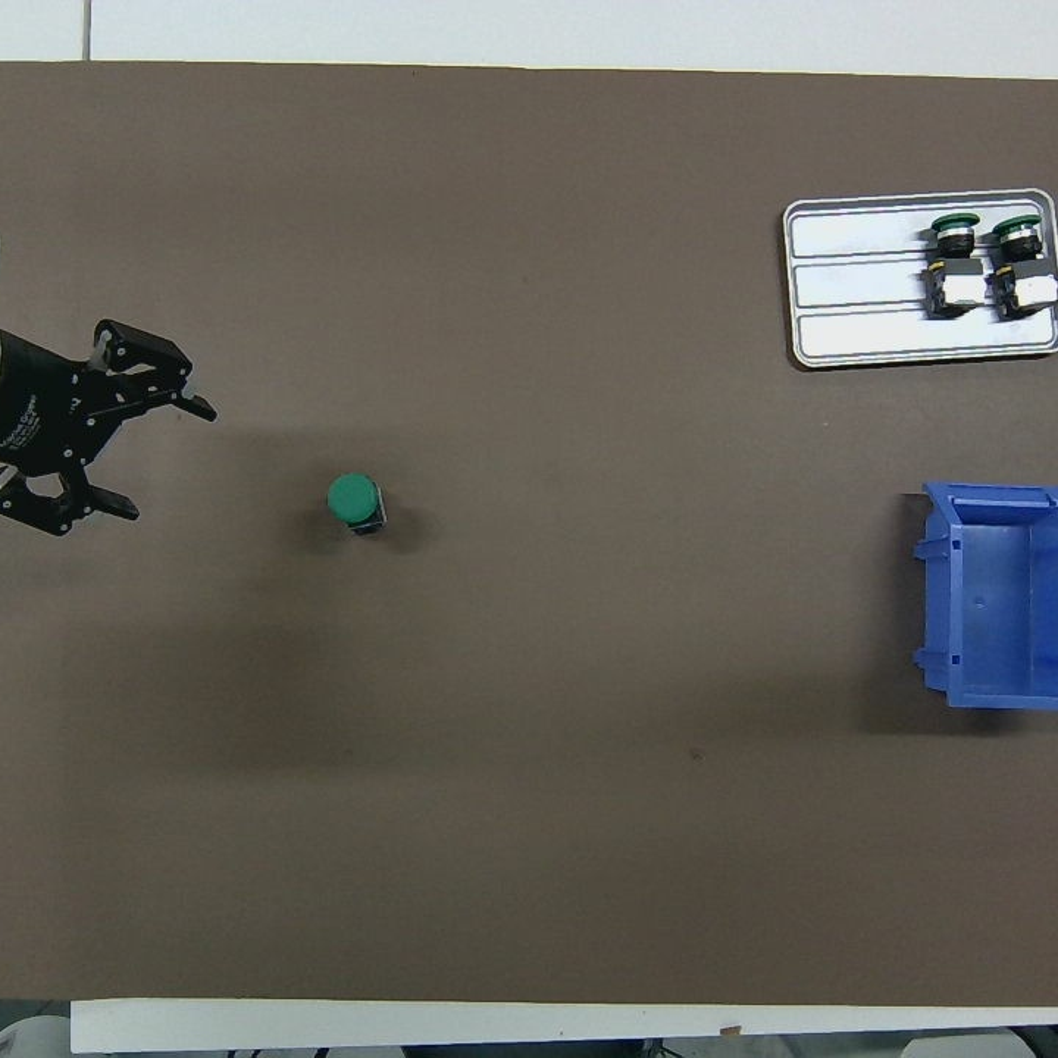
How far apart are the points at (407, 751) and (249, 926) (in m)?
0.190
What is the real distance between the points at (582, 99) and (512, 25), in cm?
9.2
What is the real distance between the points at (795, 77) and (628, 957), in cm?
76.6
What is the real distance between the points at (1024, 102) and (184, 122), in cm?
73.8
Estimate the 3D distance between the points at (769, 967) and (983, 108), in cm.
75.9
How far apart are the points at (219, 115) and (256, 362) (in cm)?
22.3
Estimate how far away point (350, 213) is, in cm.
88.0
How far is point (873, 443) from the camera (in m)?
0.858
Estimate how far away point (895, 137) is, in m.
0.884
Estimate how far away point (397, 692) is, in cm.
84.1
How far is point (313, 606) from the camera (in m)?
0.847
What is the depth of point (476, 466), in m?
0.855
